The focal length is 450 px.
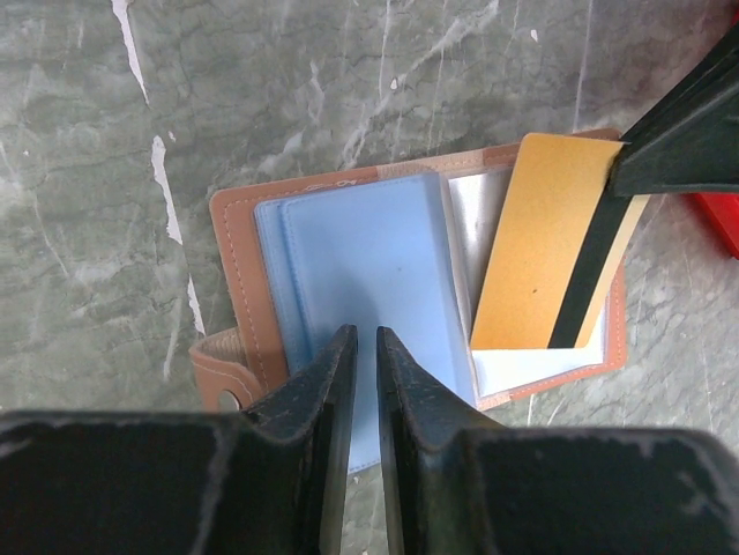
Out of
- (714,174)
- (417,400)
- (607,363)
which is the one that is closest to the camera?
(417,400)

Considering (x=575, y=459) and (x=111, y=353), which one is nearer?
(x=575, y=459)

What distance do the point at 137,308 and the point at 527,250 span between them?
0.130 meters

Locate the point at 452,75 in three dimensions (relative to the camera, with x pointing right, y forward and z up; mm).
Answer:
(33, 176, 80)

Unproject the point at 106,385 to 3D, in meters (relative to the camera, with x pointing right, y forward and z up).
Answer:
(-0.074, 0.126, -0.030)

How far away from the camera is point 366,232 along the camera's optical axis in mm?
151

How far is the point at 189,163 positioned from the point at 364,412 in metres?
0.097

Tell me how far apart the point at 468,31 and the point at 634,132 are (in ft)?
0.248

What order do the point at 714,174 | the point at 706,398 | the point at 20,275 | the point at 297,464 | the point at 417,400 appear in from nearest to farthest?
the point at 297,464 < the point at 417,400 < the point at 20,275 < the point at 714,174 < the point at 706,398

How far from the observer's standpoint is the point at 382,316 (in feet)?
0.509

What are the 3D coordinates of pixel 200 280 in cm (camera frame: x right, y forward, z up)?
(-5.1, 13.6, 0.0)

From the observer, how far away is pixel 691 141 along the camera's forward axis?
5.50 inches

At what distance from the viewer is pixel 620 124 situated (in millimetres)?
228

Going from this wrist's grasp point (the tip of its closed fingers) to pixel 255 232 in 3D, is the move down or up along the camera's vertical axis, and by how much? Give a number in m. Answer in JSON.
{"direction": "up", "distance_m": 0.033}

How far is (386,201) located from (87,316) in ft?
0.314

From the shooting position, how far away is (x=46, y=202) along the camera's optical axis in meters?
0.117

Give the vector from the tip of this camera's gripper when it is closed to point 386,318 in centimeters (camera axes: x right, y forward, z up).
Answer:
(0.5, 0.7, 0.6)

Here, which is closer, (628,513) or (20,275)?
(628,513)

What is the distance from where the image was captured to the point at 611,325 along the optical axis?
0.738 ft

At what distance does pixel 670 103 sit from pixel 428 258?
0.300 ft

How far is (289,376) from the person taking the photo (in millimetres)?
145

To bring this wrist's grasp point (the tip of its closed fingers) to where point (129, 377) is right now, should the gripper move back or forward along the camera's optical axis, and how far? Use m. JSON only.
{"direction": "back", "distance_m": 0.021}

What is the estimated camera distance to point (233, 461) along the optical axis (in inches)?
1.51

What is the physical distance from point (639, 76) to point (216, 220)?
0.747 feet

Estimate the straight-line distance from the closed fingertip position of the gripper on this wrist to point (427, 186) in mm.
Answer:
56

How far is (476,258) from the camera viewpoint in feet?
0.573
